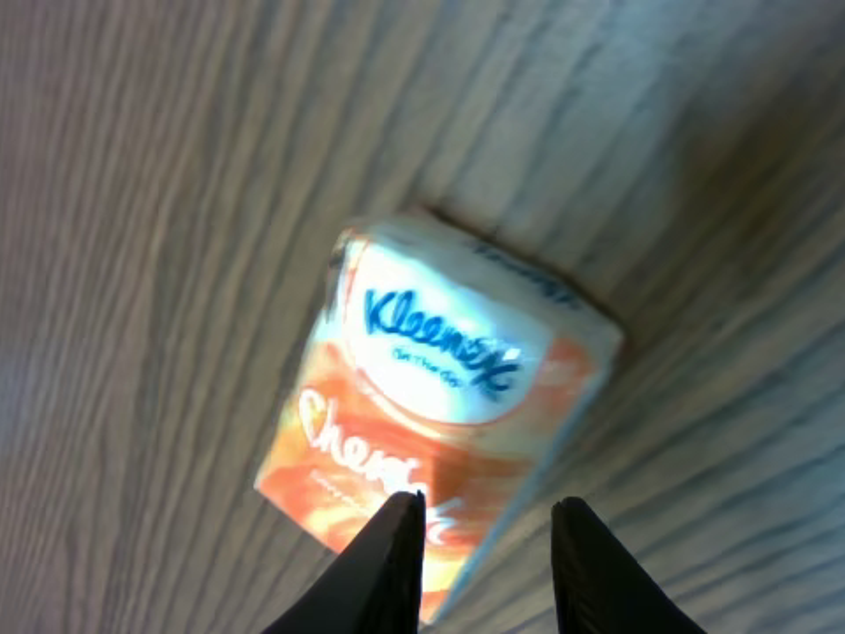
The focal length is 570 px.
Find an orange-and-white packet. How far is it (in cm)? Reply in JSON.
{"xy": [458, 351], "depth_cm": 9.6}
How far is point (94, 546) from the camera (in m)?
0.230
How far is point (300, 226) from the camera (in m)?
0.135
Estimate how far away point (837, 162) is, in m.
0.090
